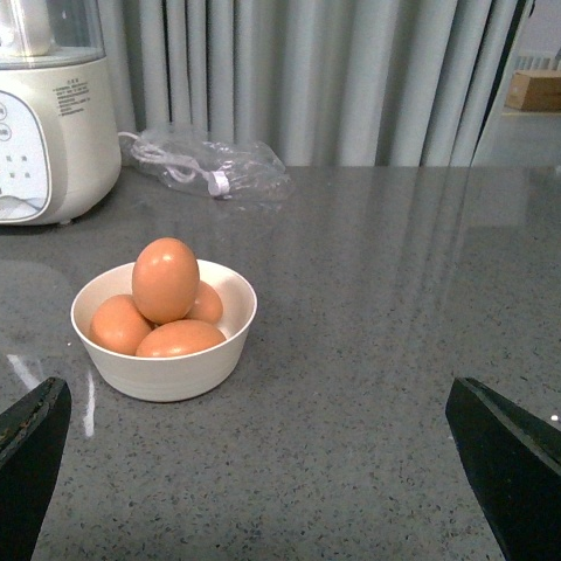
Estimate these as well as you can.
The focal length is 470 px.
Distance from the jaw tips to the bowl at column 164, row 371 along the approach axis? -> Approximately 4.9 inches
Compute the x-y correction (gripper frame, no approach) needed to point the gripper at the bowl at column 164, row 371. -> 1.4 inches left and 3.9 inches down
